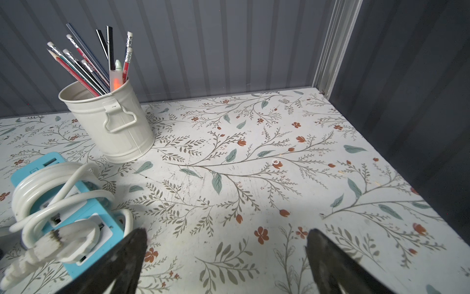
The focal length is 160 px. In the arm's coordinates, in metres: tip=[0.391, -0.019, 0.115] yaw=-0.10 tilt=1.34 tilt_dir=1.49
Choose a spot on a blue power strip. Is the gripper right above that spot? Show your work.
Blue power strip: pixel (90, 209)
Spot straight below the gripper: (234, 286)
Gap right in the picture ≈ -0.151 m
Gap up in the picture ≈ 0.051 m
Picture right, in the arm's axes = (cos(yaw), sin(yaw)) = (cos(-0.10), sin(-0.10)) = (0.995, -0.100)
Picture up, in the arm's axes = (-sin(yaw), cos(yaw)) = (0.100, 0.995)
Move = gap right × picture right + gap up × picture up = -0.151 × (0.995, -0.100) + 0.051 × (0.100, 0.995) = (-0.145, 0.066) m
Target = tip + move = (0.391, -0.019) + (-0.145, 0.066) = (0.246, 0.047) m
Distance to move = √((-0.145)² + 0.066²) = 0.159 m
Lined up (within 0.02 m)? 0.159 ≥ 0.02, so no
